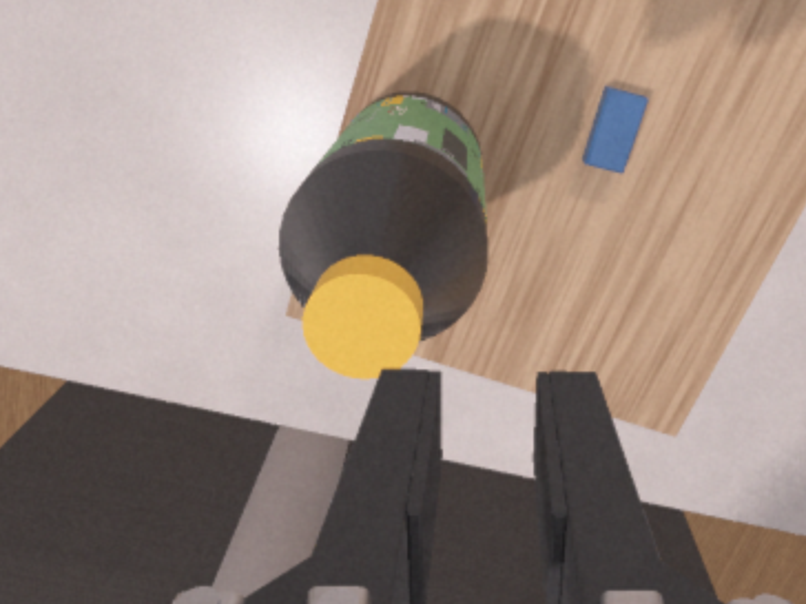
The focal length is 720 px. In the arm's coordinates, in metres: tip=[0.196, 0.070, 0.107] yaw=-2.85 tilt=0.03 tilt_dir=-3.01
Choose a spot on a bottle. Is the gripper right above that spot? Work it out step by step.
Bottle: at (386, 226)
Where the gripper would land: (480, 234)
Gap right in the image: about -0.026 m
Gap up in the image: about 0.010 m
Image right, in the arm's axes = (cos(yaw), sin(yaw)) = (cos(-2.85), sin(-2.85)) = (-0.958, -0.287)
Image up, in the arm's axes = (-sin(yaw), cos(yaw)) = (0.287, -0.958)
Move = gap right * image right + gap up * image up = -0.026 * (-0.958, -0.287) + 0.010 * (0.287, -0.958) = (0.028, -0.002) m
Target = tip + move = (0.196, 0.070) + (0.028, -0.002) = (0.224, 0.068) m
Length of the move = sqrt(0.028^2 + (-0.002)^2) = 0.028 m
Lined up (within 0.02 m)? 0.028 >= 0.02, so no
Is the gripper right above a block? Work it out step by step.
Block: at (614, 129)
Where the gripper would land: (480, 234)
Gap right in the image: about 0.063 m
Gap up in the image: about 0.011 m
Image right, in the arm's axes = (cos(yaw), sin(yaw)) = (cos(-2.85), sin(-2.85)) = (-0.958, -0.287)
Image up, in the arm's axes = (-sin(yaw), cos(yaw)) = (0.287, -0.958)
Move = gap right * image right + gap up * image up = 0.063 * (-0.958, -0.287) + 0.011 * (0.287, -0.958) = (-0.057, -0.029) m
Target = tip + move = (0.196, 0.070) + (-0.057, -0.029) = (0.139, 0.041) m
Length of the move = sqrt((-0.057)^2 + (-0.029)^2) = 0.064 m
Lined up (within 0.02 m)? 0.064 >= 0.02, so no
